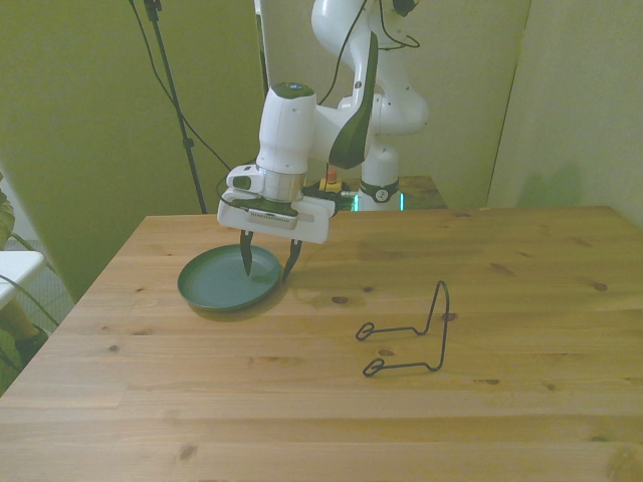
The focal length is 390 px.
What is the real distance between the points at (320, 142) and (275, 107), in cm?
11.1
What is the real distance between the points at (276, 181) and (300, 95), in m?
0.14
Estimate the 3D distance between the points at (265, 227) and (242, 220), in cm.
4.2
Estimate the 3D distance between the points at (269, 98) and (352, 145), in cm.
15.5
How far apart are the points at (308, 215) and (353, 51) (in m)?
0.30
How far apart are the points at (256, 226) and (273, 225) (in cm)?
3.1
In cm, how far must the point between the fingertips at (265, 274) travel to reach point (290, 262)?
6.3
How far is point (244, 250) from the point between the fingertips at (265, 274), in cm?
6.8
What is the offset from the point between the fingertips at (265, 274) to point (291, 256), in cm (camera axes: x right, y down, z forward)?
5.3, -3.7, -3.3
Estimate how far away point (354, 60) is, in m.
0.70
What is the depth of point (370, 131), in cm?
68.3
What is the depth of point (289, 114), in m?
0.59
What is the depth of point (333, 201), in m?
0.68
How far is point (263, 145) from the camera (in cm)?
61.9
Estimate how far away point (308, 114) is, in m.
0.60
